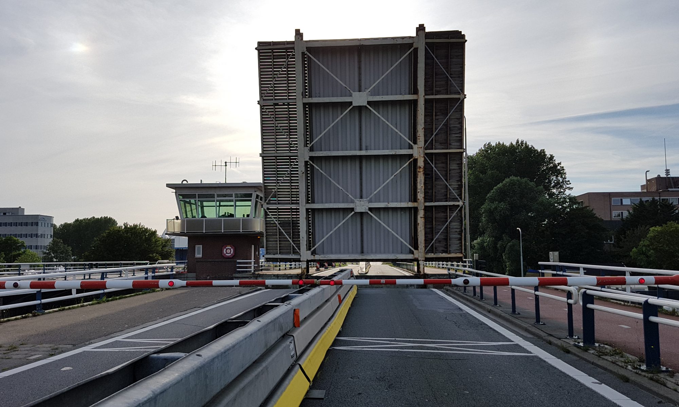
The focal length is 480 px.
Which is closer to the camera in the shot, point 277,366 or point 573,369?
point 277,366

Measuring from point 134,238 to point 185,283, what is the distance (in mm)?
76560

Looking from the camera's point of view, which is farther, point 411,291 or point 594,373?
point 411,291

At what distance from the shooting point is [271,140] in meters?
16.3

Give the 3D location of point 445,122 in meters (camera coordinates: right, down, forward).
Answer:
(3.35, -2.57, 15.27)

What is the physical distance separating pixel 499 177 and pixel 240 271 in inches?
2202

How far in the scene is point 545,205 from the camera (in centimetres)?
6669

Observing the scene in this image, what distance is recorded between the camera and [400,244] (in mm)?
15883

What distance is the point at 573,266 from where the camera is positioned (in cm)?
1300

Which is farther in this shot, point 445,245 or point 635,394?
point 445,245

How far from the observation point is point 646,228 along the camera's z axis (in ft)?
181

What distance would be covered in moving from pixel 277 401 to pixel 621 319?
10.2 m

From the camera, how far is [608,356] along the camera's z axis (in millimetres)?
7188

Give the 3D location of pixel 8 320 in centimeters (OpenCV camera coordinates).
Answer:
(-850, 299, 1239)

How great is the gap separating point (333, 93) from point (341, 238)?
475cm

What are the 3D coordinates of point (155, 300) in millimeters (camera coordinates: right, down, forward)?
(-6935, 3656, 18203)

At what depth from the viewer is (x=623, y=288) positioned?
1672cm

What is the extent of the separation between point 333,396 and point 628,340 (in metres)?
6.07

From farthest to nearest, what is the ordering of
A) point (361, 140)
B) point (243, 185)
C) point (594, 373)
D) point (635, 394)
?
point (243, 185), point (361, 140), point (594, 373), point (635, 394)

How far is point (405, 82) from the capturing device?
15523 mm

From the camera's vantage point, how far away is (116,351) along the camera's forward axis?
27.5ft

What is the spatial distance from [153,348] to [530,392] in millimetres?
6250

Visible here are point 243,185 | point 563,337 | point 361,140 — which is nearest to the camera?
point 563,337
